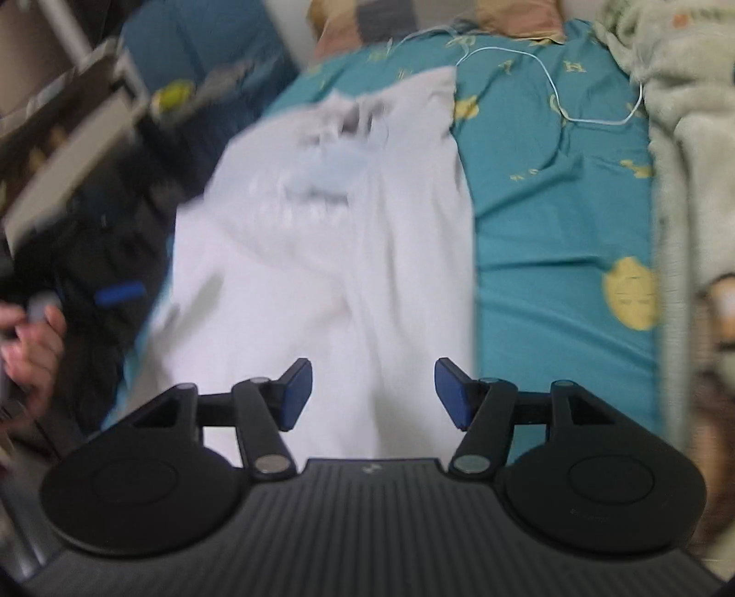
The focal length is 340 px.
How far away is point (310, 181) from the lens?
417 millimetres

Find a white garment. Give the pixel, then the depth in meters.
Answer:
[322,238], 0.358 meters

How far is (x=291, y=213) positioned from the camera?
1.327ft

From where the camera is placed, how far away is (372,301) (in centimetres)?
27.5

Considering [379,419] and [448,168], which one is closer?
[379,419]

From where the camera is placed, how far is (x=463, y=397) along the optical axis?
102 mm

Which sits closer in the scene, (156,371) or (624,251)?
(624,251)

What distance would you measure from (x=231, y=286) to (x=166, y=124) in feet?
3.12

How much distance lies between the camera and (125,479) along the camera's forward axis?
0.04m

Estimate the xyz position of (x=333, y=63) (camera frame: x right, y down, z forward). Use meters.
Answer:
(-0.104, -0.568, 0.739)

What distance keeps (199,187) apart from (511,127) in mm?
842

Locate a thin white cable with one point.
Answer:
(554, 89)

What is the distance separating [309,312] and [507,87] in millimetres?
494

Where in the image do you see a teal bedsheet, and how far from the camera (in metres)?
(560, 229), 0.301 metres

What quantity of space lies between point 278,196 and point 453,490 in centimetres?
43.5

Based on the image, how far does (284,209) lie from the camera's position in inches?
16.24

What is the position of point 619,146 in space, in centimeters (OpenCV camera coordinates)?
(32.9, -18.6, 34.2)

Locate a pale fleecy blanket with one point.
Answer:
(688, 137)

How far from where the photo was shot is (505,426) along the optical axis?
6.9cm

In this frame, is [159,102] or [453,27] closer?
[453,27]

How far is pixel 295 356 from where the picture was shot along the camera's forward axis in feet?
0.92
